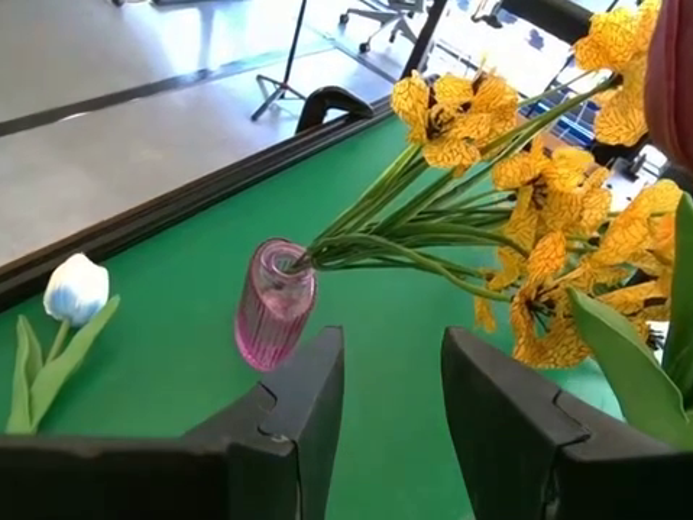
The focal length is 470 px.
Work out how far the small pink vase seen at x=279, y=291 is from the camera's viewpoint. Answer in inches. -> 11.5 in.
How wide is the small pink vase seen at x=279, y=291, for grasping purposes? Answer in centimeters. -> 4.7 cm.
